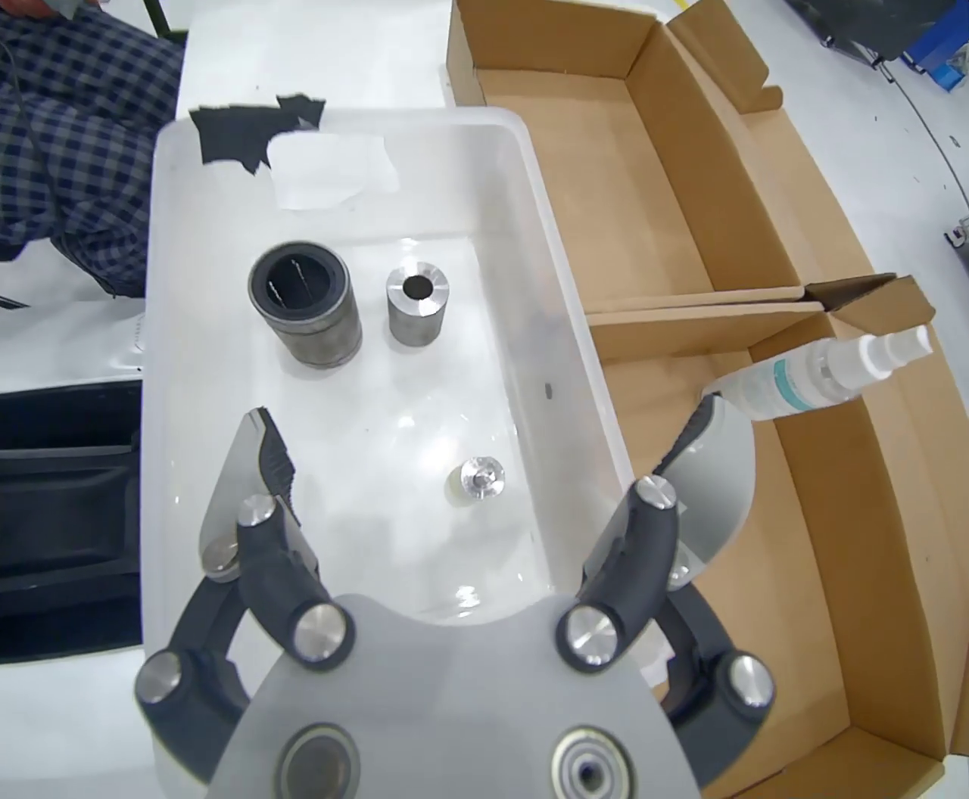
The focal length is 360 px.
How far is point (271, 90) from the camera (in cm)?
31.2
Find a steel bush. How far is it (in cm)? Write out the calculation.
Location: (416, 303)
Opposite edges: (387, 301), (446, 307)
Span in the image = √((446 − 387)² + (307 − 301)²) = 59 px
True span ≈ 3.6 cm
Distance from the camera = focal length × true span / span in the image = 360 × 3.6 / 59 = 22.0 cm
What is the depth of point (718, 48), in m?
0.35
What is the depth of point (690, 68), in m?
0.31
